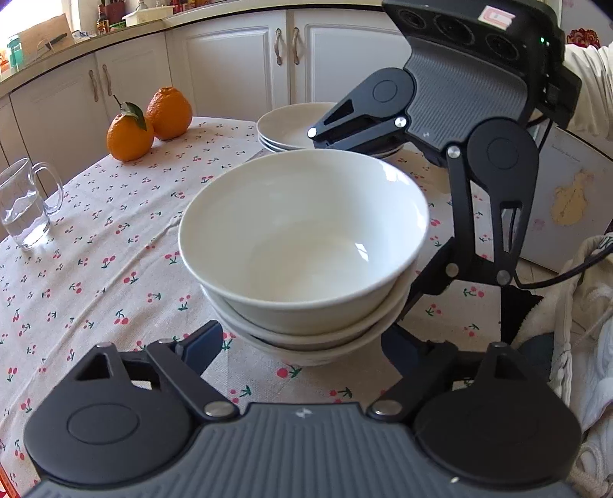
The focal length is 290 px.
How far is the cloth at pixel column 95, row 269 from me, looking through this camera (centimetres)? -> 21.8
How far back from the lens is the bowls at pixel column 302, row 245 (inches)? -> 6.3
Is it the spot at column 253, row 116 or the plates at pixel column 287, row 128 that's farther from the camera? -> spot at column 253, row 116
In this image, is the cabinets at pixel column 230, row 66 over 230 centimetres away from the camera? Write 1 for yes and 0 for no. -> 0
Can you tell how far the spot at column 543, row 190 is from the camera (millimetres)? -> 725
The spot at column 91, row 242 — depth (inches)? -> 9.4
